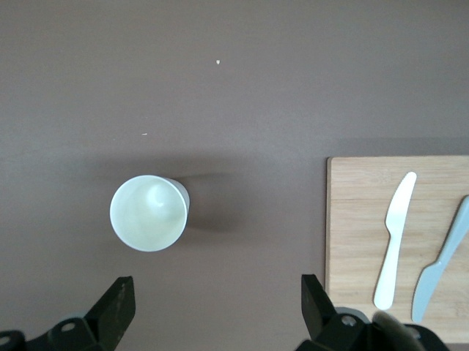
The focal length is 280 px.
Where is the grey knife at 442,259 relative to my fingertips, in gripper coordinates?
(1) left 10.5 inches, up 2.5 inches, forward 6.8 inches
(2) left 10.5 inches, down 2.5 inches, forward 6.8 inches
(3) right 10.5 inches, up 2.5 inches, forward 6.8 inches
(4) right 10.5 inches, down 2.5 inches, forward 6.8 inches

(4)

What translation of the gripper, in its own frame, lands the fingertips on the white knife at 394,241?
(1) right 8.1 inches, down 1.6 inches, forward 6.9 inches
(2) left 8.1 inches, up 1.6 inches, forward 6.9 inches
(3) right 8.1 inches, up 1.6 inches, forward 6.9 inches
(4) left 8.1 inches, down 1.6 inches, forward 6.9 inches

(1)

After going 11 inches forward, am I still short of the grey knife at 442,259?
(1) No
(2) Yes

(1)

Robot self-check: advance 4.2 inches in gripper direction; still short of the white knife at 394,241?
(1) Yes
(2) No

(1)

